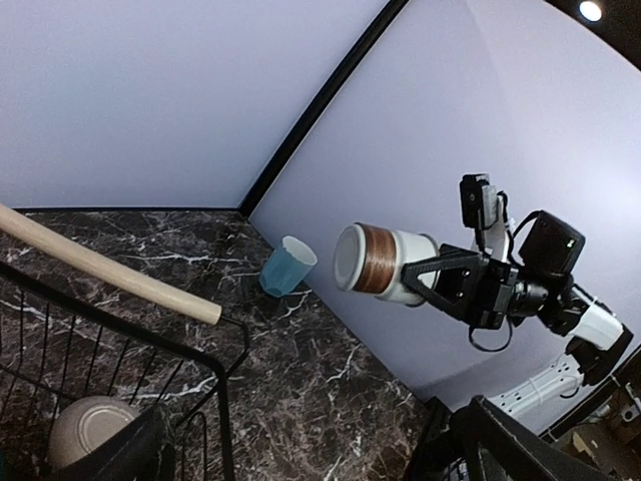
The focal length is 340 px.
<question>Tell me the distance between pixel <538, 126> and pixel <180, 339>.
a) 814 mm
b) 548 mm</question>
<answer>a)</answer>
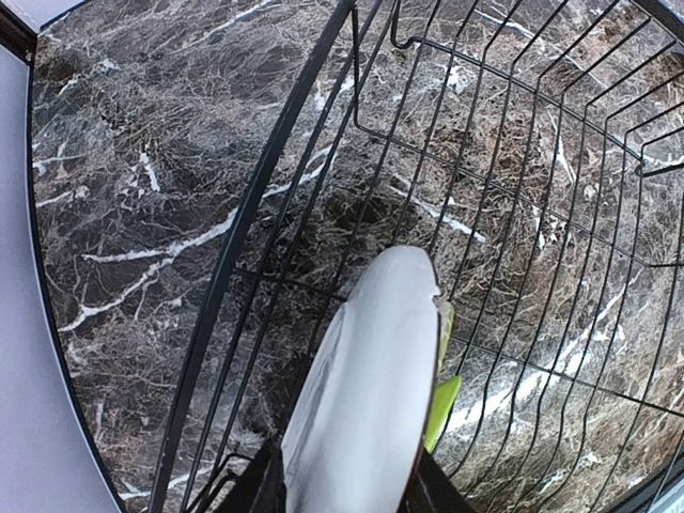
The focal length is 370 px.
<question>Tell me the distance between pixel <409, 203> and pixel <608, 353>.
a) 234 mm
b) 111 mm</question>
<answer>a)</answer>
